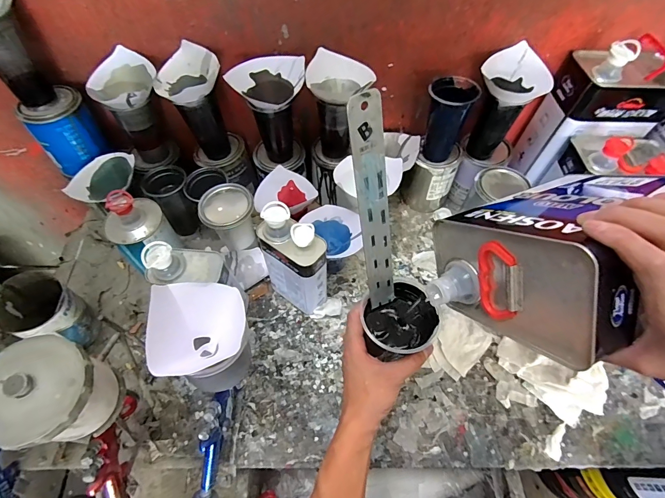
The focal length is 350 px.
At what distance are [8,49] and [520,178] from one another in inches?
34.63

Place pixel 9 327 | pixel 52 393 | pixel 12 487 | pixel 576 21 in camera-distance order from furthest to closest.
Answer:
pixel 576 21 → pixel 9 327 → pixel 12 487 → pixel 52 393

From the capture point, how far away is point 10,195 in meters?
0.873

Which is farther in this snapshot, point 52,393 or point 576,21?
point 576,21

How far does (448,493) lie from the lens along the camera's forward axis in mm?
651

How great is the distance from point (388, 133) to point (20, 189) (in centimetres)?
91.9

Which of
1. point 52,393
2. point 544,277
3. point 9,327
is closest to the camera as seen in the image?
point 544,277

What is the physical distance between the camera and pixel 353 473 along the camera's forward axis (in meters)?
0.333

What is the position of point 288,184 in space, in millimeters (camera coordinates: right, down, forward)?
(-91, -131, 718)

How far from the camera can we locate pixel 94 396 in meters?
0.344

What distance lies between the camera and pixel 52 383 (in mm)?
320

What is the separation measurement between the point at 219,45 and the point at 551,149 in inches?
25.81

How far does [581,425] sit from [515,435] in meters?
0.115

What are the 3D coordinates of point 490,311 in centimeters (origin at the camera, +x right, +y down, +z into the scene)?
(15.2, 6.2, 34.6)

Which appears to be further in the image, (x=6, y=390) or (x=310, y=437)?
(x=310, y=437)

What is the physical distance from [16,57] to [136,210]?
0.280 meters

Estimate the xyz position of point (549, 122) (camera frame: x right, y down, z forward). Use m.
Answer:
(0.415, -0.241, 0.708)

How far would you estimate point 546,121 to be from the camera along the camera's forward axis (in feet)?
2.346

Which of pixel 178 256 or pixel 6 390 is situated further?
pixel 178 256

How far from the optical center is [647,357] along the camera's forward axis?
0.270m

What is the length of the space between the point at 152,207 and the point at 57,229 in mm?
636

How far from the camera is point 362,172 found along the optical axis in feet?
1.005

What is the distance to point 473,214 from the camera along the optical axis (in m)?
0.366
